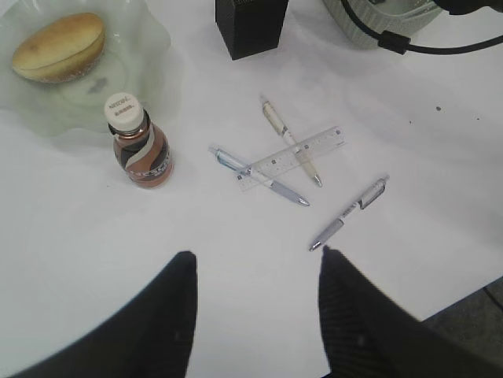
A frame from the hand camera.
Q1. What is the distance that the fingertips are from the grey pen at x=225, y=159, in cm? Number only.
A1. 39.1

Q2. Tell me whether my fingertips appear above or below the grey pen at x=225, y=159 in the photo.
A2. below

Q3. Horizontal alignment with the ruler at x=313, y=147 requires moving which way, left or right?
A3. right

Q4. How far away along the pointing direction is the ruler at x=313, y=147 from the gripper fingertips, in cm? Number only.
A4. 40.1

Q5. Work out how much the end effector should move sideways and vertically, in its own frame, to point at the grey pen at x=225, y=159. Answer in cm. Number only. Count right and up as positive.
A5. (-3.9, -9.0)

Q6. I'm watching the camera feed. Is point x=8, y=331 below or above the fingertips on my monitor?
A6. below

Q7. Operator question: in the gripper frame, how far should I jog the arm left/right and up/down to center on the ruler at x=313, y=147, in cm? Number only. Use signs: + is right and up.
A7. (7.8, -8.0)

